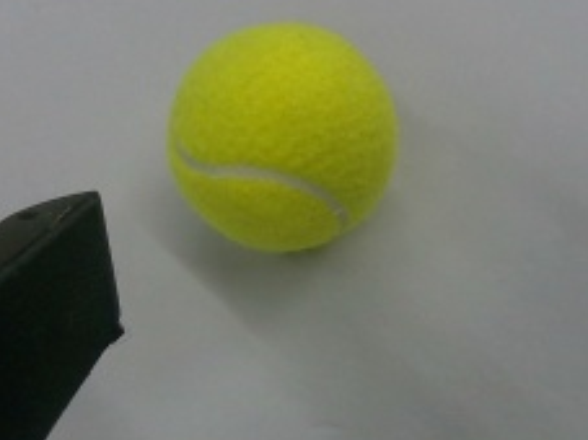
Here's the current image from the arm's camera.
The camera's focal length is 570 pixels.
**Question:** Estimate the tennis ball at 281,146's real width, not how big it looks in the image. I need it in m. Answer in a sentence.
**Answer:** To grasp the tennis ball at 281,146, the gripper must open about 0.061 m.

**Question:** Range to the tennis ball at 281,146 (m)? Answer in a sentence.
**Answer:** Judging by eye, the tennis ball at 281,146 is 0.137 m from the camera.

